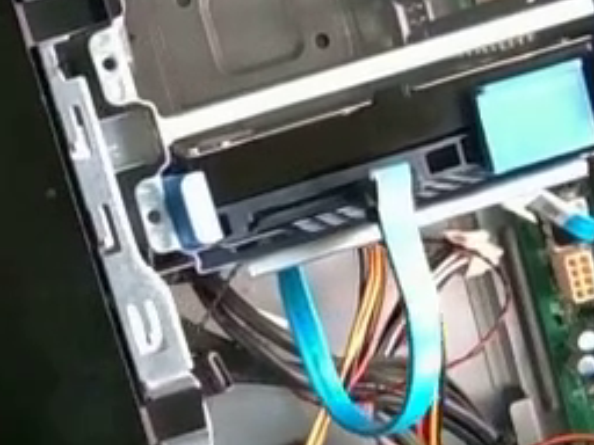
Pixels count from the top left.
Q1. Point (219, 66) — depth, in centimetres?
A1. Approximately 36.2 cm

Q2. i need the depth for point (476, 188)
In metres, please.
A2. Approximately 0.234 m

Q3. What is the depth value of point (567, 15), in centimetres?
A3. Approximately 22.6 cm

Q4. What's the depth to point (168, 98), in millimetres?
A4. Approximately 358 mm

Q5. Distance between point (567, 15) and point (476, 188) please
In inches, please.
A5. Approximately 1.8 in

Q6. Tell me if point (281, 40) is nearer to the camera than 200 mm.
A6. No

